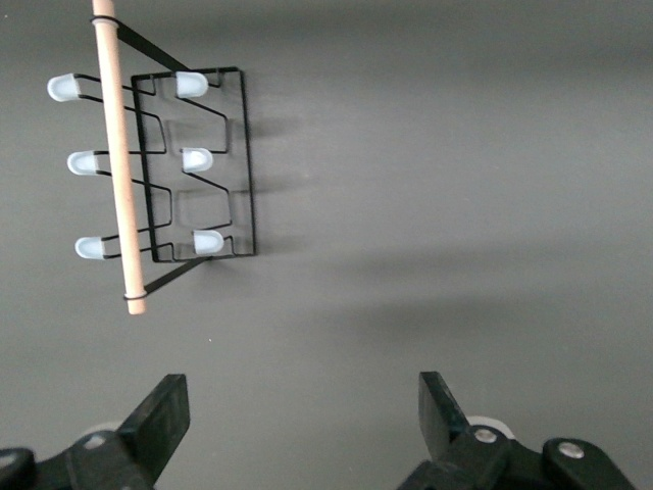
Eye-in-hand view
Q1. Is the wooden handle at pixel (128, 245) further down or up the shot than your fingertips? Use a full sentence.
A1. The wooden handle at pixel (128, 245) is further up in the shot.

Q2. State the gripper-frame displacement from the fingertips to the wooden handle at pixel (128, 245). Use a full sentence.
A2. In the tool frame, the wooden handle at pixel (128, 245) is offset from the fingertips by 159 mm left, 51 mm up and 170 mm forward.

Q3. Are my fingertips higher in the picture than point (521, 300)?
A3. No.

